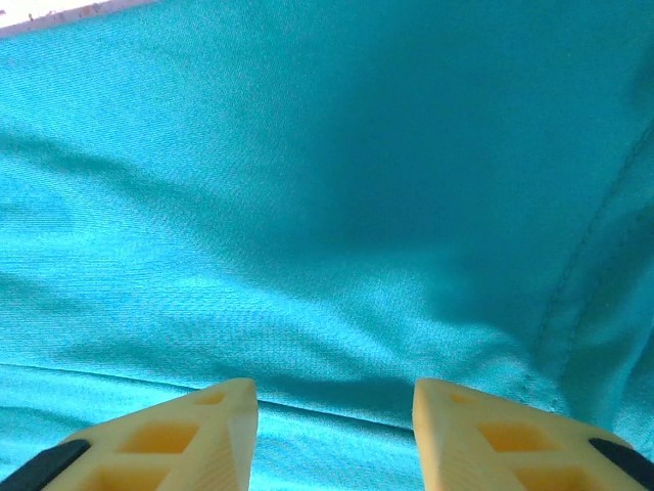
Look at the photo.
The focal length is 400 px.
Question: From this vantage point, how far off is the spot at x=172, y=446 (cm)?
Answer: I'd say 7.2 cm.

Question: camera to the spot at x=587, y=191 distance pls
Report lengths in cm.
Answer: 9.4 cm or so.

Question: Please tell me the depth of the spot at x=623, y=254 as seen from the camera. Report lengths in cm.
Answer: 9.7 cm from the camera.

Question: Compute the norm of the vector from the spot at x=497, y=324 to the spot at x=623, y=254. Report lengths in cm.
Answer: That's roughly 3.5 cm.

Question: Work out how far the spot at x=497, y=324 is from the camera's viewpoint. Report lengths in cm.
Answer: 11.1 cm or so.

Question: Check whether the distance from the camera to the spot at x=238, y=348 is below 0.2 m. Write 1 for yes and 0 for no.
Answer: 1

